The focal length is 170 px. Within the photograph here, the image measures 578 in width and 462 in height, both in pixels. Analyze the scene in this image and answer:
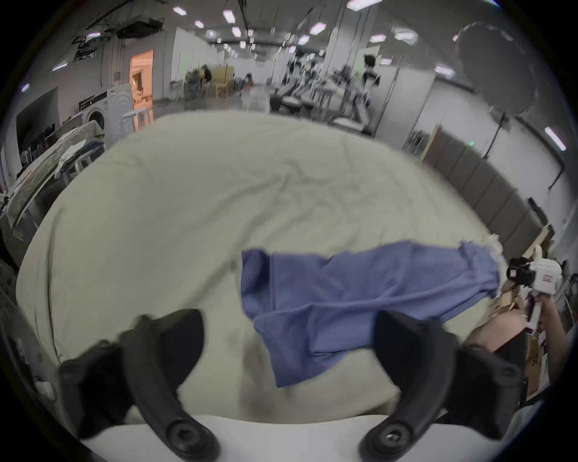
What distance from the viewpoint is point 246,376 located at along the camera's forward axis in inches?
4.62

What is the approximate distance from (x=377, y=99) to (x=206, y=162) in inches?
159.99

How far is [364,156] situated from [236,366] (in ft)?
2.420

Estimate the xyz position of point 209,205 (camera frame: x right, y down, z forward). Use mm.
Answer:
(-128, -42, 252)

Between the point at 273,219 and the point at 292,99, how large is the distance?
13.201 ft

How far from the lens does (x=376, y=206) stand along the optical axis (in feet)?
1.156

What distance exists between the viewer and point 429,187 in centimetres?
63.4

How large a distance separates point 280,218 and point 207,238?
0.112 meters

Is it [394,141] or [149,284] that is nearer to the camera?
[149,284]

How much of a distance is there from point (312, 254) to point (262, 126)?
614 mm

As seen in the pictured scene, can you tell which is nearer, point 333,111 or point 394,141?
point 394,141

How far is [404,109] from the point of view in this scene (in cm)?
202.8

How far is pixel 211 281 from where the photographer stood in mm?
173

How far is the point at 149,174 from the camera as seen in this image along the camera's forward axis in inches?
11.15

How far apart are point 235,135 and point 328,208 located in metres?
0.415

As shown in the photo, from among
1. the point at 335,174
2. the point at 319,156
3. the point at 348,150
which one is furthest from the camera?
the point at 348,150

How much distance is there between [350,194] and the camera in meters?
0.359

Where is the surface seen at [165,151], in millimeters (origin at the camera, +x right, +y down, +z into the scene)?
(-350, -228, 366)

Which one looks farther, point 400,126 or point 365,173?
point 400,126

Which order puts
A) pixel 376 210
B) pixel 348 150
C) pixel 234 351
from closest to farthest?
pixel 234 351
pixel 376 210
pixel 348 150

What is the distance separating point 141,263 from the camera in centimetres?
16.0

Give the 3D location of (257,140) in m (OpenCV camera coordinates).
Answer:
(-0.099, -0.282, 0.477)

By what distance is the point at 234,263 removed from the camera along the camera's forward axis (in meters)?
0.195
